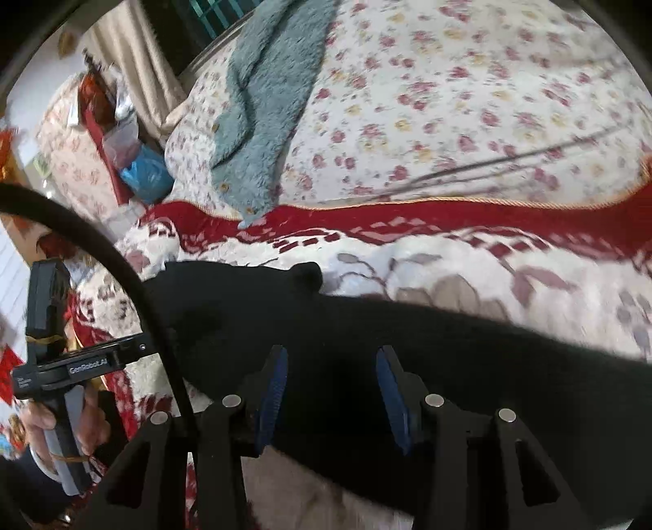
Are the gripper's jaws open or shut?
open
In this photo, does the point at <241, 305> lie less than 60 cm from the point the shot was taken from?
Yes
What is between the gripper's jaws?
black fabric, apparently not gripped yet
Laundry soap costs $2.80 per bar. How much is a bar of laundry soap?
$2.80
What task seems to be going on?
handling clothes on a bed
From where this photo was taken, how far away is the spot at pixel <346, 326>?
~17.5 cm
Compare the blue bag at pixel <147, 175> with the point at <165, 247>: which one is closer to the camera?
The point at <165, 247>
